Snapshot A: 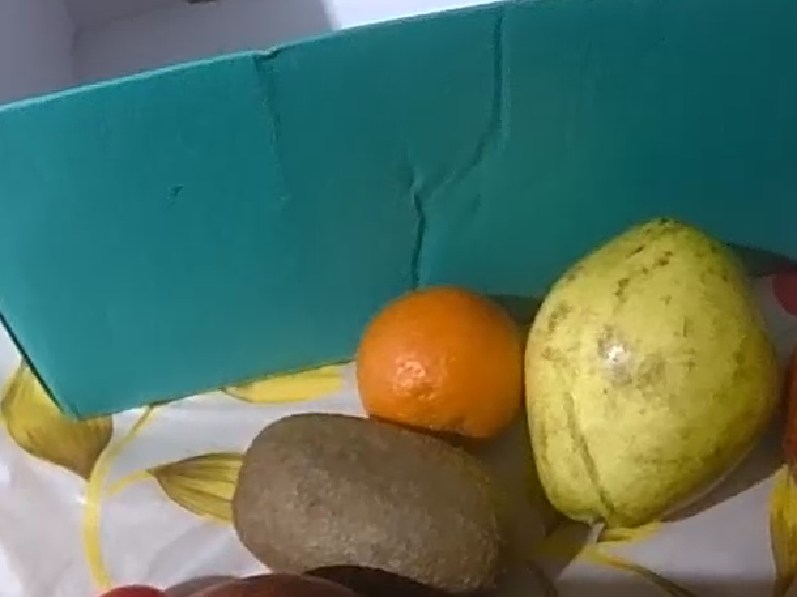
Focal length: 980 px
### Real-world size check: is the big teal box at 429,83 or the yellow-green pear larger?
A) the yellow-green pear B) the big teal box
B)

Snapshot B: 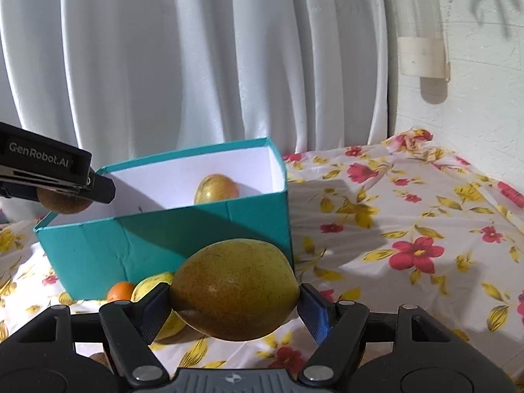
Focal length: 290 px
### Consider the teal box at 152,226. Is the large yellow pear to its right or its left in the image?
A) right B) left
A)

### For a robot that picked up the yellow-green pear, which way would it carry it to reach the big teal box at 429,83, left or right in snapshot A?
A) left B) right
A)

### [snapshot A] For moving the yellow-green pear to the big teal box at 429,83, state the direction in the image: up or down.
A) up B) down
A)

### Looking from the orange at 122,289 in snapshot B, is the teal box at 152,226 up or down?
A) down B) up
B)

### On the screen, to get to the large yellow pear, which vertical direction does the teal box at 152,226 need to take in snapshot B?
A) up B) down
B)

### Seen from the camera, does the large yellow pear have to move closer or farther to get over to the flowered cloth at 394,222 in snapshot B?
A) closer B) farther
B)

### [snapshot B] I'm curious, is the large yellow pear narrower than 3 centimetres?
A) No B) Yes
A)

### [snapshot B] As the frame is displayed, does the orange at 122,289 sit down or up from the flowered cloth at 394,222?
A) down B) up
A)

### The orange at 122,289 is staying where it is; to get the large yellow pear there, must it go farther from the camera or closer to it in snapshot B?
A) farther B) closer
A)

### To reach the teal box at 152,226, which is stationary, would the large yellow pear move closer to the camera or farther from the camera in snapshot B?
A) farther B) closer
A)

